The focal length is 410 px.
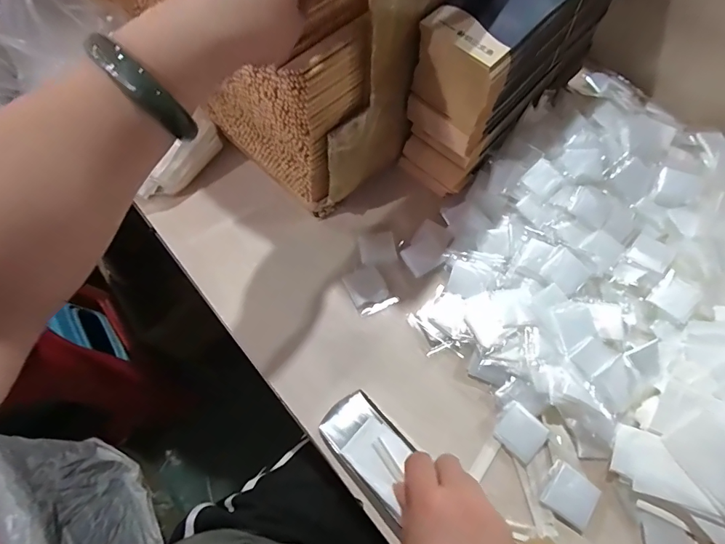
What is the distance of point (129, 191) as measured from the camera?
27.2 cm

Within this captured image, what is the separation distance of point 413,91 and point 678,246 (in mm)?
323

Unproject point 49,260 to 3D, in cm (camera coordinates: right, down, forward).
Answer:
(-17.5, -0.6, 24.3)

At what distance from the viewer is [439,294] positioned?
0.439 metres

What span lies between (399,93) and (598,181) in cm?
24.5

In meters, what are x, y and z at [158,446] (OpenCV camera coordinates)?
(-0.448, 0.388, 0.944)

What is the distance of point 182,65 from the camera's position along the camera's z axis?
256mm

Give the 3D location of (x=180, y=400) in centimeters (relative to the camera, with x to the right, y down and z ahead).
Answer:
(-39.8, 28.4, 93.8)

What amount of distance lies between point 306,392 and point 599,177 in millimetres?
391

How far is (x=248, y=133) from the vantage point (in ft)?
1.527

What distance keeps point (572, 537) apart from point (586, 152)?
389mm

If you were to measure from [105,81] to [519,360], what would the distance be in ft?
1.256

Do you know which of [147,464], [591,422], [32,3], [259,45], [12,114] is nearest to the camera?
[12,114]

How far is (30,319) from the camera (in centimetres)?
24.8

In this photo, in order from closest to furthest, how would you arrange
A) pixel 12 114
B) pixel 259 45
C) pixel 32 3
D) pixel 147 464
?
pixel 12 114, pixel 259 45, pixel 32 3, pixel 147 464

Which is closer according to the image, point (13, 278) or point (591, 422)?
point (13, 278)

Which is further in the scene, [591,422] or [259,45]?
[591,422]

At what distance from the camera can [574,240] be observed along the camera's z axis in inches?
17.00

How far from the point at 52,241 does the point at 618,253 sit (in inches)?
18.97

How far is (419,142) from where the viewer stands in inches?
18.32

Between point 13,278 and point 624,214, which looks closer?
point 13,278

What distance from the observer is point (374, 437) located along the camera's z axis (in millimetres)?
374

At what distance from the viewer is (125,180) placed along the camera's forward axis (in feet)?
0.865
